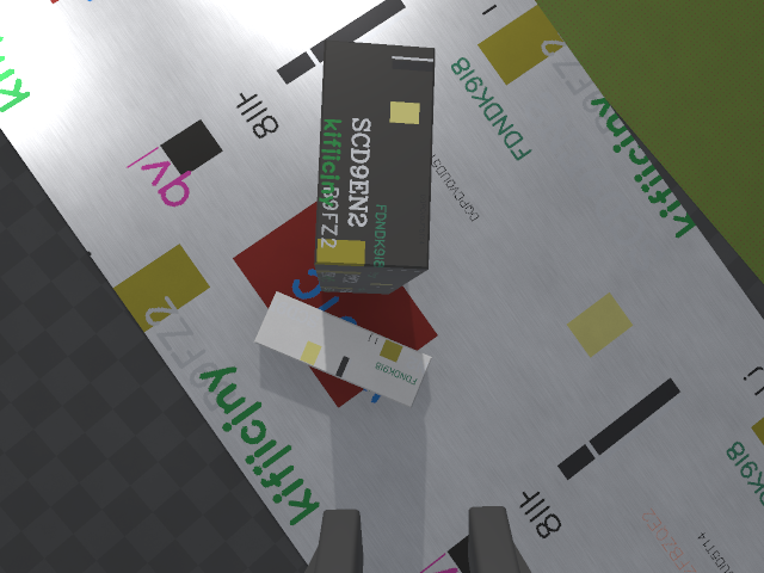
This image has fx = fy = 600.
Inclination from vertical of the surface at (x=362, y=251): 90°
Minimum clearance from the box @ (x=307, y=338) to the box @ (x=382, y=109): 1.0 cm
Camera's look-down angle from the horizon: 84°
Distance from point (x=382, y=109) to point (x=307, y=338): 14.7 cm
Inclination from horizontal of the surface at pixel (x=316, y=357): 0°
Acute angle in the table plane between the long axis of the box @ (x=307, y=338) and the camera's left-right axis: 23°
